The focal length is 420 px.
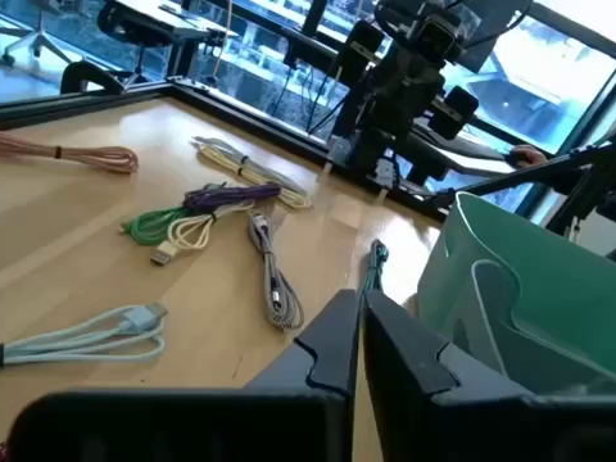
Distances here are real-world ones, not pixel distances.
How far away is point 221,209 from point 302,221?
0.405 ft

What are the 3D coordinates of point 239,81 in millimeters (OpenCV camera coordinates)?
(-532, -1160, 3242)

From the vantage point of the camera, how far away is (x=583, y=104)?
10.557 feet

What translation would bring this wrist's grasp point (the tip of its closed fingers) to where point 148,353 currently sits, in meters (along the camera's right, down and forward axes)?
(-0.117, 0.060, 0.163)

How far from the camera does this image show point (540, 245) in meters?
0.468

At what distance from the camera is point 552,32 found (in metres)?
3.067

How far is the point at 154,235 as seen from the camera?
37.7cm

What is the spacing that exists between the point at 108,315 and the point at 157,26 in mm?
1835

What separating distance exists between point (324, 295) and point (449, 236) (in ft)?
0.449

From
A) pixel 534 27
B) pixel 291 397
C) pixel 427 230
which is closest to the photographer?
pixel 291 397

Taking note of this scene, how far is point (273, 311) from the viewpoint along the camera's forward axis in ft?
1.162

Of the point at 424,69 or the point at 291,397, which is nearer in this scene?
the point at 291,397

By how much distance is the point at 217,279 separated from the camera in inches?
14.63

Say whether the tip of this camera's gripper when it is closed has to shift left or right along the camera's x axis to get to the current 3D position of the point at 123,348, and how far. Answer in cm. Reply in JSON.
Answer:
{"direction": "left", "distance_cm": 13.3}

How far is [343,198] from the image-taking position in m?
0.673

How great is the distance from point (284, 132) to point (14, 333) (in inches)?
24.30

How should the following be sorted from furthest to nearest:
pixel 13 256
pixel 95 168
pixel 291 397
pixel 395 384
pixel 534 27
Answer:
1. pixel 534 27
2. pixel 95 168
3. pixel 13 256
4. pixel 395 384
5. pixel 291 397

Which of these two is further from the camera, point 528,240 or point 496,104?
point 496,104

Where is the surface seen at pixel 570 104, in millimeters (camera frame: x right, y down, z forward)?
(2091, -1007, 3237)

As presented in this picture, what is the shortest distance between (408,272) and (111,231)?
355mm

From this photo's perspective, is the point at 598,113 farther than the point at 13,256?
Yes

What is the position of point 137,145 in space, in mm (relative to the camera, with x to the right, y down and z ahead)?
(-218, -109, 538)

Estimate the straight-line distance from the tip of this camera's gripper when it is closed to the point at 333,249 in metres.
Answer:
0.404

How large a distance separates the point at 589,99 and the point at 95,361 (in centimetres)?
393.0

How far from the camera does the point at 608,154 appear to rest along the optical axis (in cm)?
65.1

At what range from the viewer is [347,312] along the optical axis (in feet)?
0.289

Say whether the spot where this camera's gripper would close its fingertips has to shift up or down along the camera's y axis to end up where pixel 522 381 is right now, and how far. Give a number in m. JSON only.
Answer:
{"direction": "down", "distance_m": 0.107}
